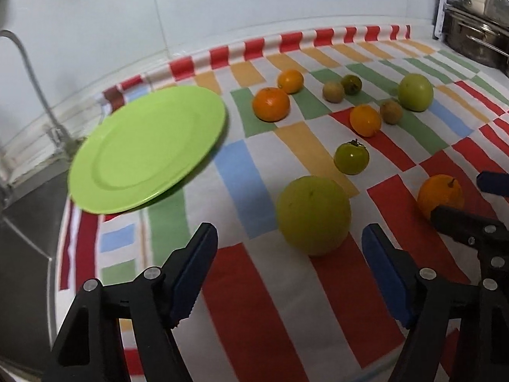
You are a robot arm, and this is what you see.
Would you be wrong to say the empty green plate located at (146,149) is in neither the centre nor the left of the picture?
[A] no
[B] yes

B

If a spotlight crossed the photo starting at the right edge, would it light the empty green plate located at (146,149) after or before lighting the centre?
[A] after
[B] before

A

